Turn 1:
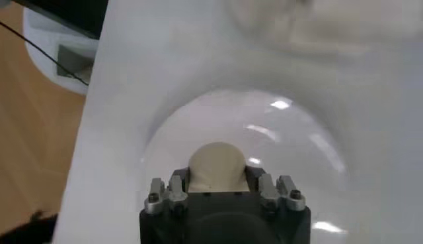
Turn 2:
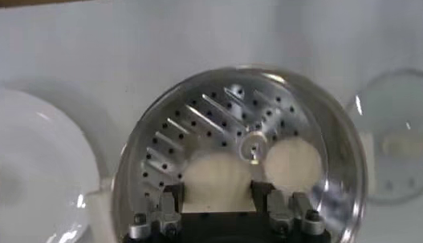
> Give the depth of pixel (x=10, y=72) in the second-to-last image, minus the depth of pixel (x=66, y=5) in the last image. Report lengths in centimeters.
69.7
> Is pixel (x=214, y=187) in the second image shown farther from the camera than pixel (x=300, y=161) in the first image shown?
No
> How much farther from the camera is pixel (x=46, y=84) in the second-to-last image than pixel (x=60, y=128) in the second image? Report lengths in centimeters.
67.8
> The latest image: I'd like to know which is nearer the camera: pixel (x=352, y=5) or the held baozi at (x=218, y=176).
held baozi at (x=218, y=176)
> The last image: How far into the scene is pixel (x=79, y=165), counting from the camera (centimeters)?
45.5
